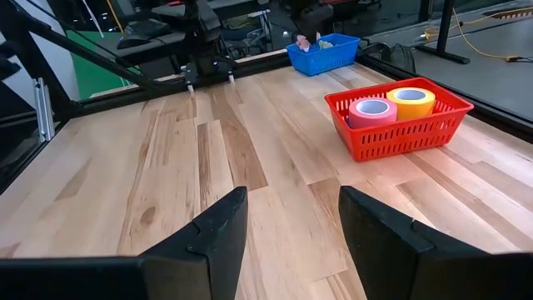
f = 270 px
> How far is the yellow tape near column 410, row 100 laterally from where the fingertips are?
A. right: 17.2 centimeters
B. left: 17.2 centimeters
A. right: 17.2 centimeters
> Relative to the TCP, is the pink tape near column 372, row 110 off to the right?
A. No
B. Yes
B. Yes
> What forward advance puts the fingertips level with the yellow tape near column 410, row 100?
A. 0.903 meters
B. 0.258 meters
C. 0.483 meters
B. 0.258 meters
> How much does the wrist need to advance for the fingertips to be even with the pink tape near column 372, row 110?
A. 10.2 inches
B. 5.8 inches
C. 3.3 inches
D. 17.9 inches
A. 10.2 inches
